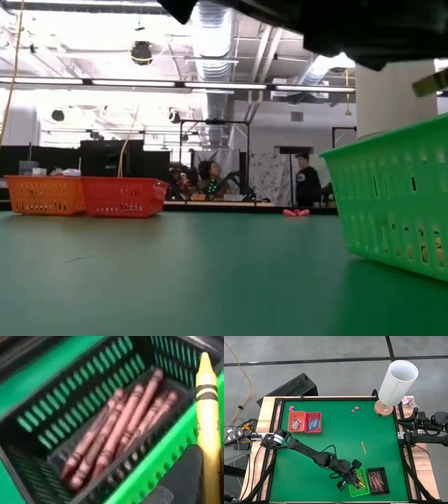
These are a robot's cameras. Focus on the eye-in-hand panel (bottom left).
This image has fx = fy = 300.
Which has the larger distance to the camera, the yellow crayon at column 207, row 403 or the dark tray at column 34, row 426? That's the dark tray.
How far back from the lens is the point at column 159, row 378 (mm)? Maybe 270mm.
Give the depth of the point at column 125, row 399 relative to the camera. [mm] It's about 272mm away.
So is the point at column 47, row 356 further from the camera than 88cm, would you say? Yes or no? no
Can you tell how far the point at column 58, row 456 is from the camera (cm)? About 26.8cm from the camera.
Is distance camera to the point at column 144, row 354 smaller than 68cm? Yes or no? yes
